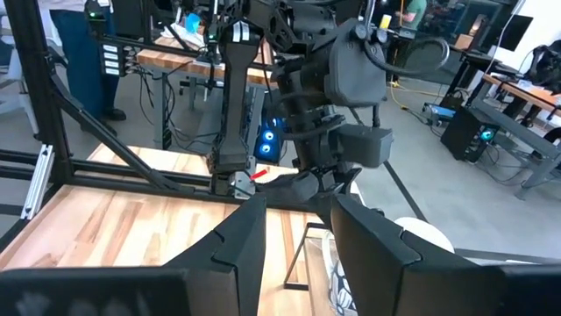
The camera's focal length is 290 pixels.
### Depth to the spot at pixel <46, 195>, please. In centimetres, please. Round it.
62

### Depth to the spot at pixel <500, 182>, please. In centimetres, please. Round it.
308

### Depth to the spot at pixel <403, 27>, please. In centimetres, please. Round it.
436

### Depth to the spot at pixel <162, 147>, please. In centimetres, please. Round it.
186

